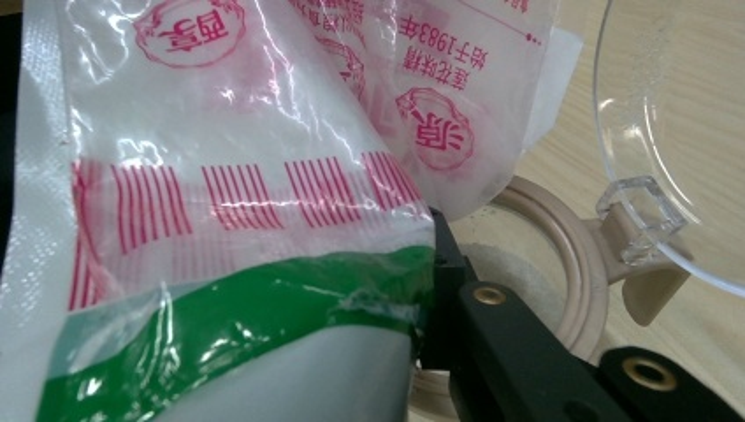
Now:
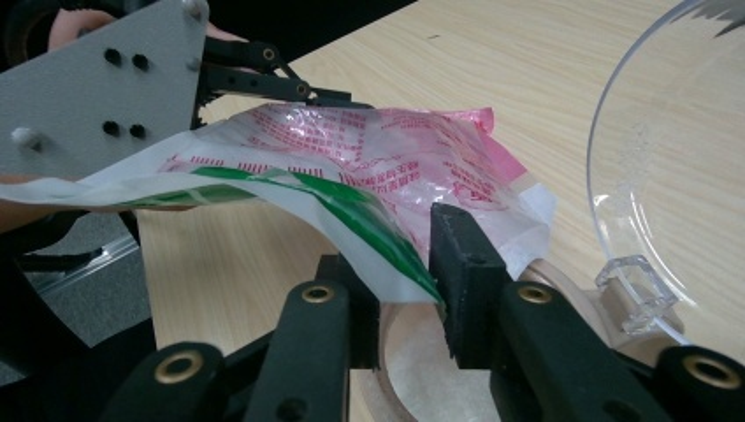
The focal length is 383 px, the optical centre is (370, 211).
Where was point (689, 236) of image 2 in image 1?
[713, 175]
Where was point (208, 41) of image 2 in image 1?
out of view
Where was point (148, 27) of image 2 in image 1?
out of view
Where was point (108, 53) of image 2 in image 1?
out of view
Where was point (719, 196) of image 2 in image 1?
out of view
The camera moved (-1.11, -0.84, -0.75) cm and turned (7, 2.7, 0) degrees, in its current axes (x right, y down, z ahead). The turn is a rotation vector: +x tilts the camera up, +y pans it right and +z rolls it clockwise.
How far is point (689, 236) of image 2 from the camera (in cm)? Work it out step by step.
Same point in image 1: (713, 175)
Lens distortion: small
Corrected for the turn = (713, 175) rotated by (-7, -2.7, 0) degrees = (681, 222)
Shift in y = 222 - 236 = -14 px
Pixels from centre = 222 - 211 = 11 px
Depth = (focal length · move down - pixels from centre · move ahead) / shift = (383 · (-0.84) - 11 · (-0.75)) / (-14) = (-321.72 - (-8.25)) / (-14) = -313.47 / (-14) = 22.4 cm
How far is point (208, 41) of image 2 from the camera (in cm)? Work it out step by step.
Same point in image 1: out of view, so can't triangulate
Estimated depth ≈ 16.9 cm
